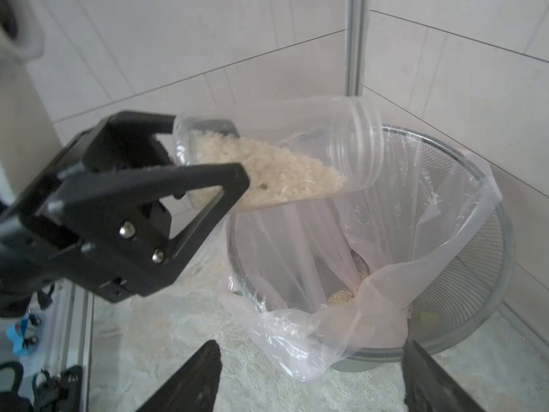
fingertips to the rice @ (289, 176), forward component along the approach axis only (millimeters)?
I'd say 78 mm.
left or right of the gripper, the rice @ (289, 176)?
The answer is left.
Does the hand have to go higher or lower in its camera image to point at the rice @ (289, 176)?
Camera frame says up.
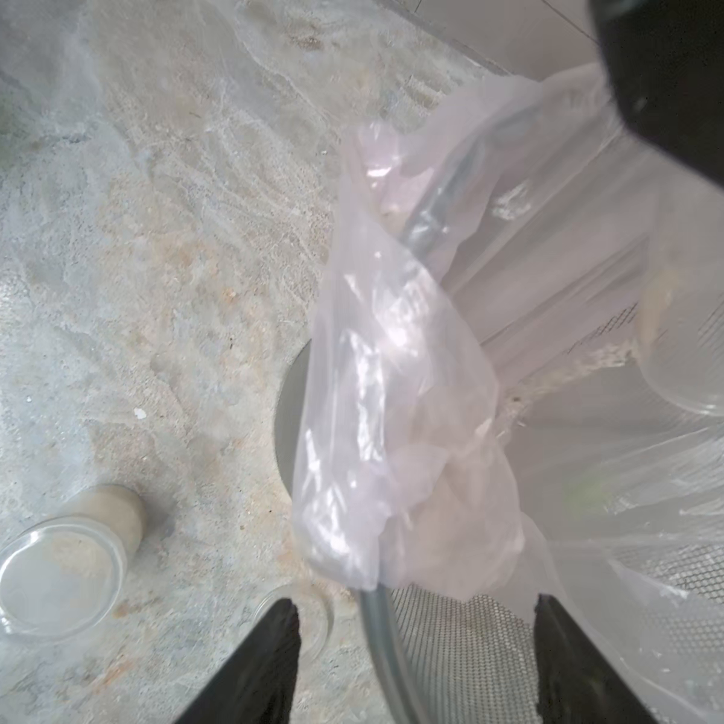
fingertips to the lid @ (50, 586), forward component along the approach axis only (millimeters)?
I'd say 74 mm.
left or right of the gripper, the lid @ (50, 586)?
The answer is left.
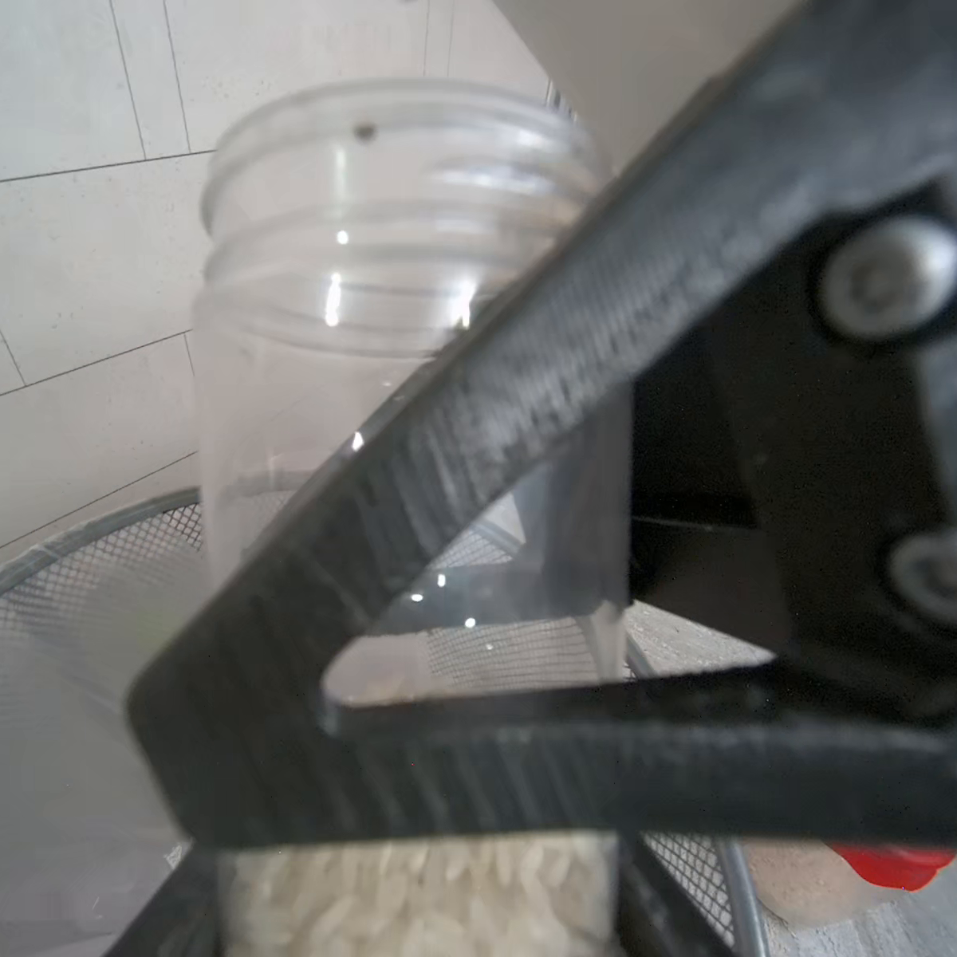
left or right of the gripper, the rice @ (515, 895)?
The answer is right.
